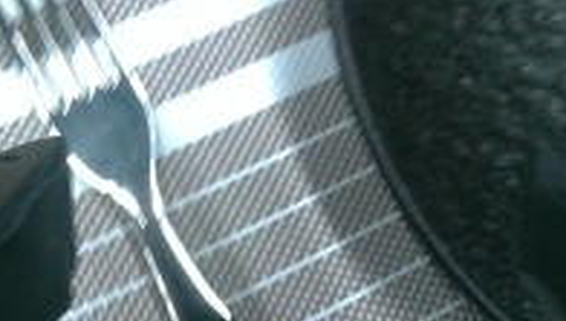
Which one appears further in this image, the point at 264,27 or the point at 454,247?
the point at 264,27

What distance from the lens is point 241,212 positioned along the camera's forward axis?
149 mm

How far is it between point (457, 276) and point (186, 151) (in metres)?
0.07

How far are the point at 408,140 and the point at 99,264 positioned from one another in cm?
7.5

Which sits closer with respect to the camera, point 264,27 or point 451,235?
point 451,235

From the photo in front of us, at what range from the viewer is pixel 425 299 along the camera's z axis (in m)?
0.15

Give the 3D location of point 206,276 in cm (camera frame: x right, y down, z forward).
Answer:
(-1.8, 2.7, 14.6)

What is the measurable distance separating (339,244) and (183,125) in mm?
47

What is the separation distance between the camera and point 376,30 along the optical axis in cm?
13.9

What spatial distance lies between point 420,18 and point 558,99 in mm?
40

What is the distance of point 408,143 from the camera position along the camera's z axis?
137 millimetres

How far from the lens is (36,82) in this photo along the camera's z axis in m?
0.14

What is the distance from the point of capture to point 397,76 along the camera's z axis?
14.0 centimetres

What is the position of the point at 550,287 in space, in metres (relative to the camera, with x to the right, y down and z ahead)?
(0.037, 0.017, 0.090)

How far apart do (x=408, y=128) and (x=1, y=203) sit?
3.55 inches

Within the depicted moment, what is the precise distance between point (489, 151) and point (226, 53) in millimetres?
65

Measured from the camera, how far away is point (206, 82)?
0.496 ft

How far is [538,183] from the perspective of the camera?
9.1 cm

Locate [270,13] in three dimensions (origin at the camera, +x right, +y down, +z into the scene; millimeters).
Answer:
(-3, -37, 156)

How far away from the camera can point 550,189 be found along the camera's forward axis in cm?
8.8
